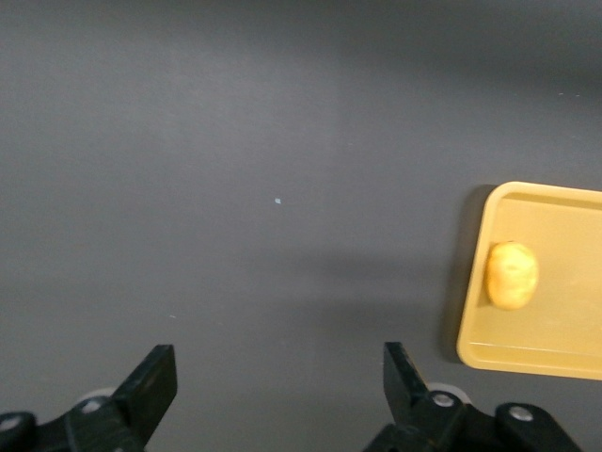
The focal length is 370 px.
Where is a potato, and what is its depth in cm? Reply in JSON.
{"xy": [513, 267], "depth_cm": 47.1}
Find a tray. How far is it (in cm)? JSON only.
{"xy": [550, 336], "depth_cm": 53.0}
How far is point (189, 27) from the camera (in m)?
0.453
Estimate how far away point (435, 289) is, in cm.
51.8
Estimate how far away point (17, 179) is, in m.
0.474
